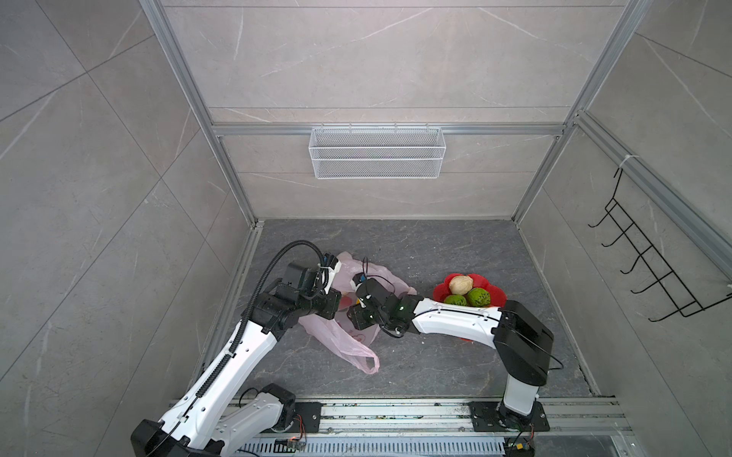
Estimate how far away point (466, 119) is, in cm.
92.8
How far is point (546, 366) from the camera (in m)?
0.469
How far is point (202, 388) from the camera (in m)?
0.415
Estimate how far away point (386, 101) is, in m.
0.876
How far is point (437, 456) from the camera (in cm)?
70.5
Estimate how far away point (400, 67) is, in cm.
80.7
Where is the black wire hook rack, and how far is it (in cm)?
(687, 304), 59.4 cm
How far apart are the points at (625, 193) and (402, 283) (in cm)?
65.4
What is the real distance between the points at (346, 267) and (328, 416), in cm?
41.1
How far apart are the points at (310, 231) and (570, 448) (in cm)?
107.4
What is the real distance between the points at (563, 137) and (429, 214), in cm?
55.6
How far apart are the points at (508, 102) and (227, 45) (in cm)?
85.1
